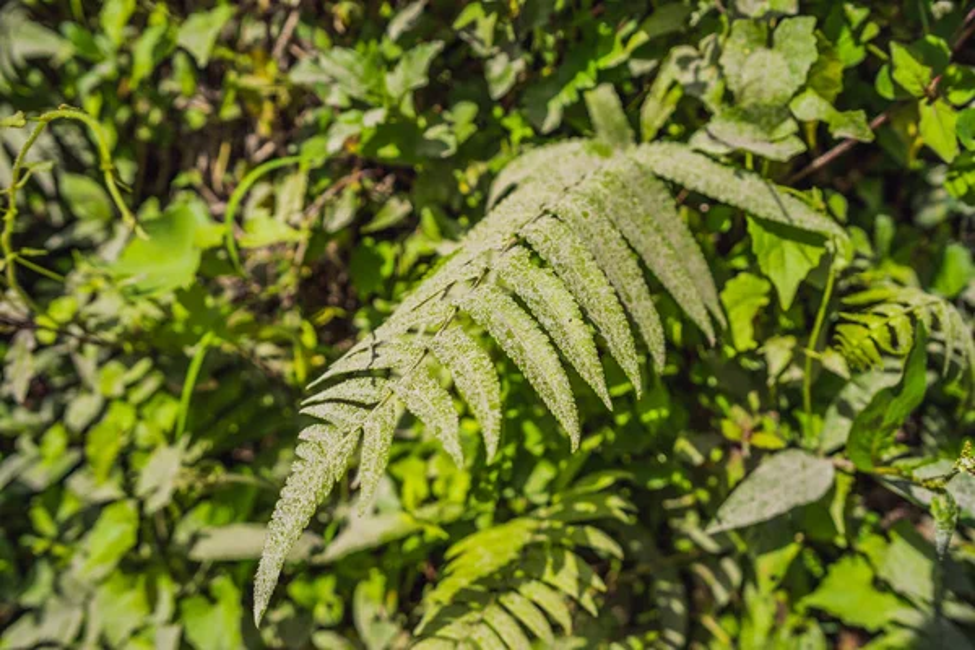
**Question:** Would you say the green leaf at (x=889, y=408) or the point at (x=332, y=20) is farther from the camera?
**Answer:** point at (x=332, y=20)

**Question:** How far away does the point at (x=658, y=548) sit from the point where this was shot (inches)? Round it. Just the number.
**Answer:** 24

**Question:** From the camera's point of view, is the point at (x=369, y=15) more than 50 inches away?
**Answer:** no

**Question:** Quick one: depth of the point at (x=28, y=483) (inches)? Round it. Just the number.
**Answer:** 27

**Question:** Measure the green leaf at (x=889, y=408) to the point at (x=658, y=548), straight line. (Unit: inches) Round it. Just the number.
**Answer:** 8

